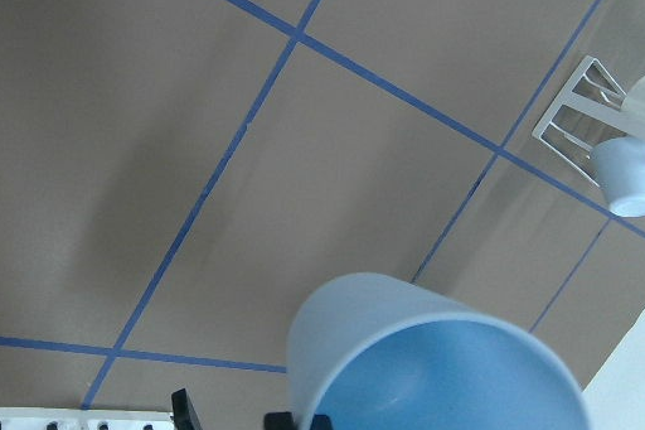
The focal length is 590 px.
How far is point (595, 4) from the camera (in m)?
0.769
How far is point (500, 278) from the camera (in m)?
0.952
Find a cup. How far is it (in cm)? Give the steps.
Position in the image: (624, 162)
Opposite edges: (620, 137), (633, 216)
Size in the image = sqrt((633 - 620)^2 + (216 - 137)^2) = 80 px
Physical size ≈ 10.0 cm
Distance from the camera = focal length * physical size / size in the image = 590 * 10.0 / 80 = 73.8 cm
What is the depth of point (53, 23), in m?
0.467
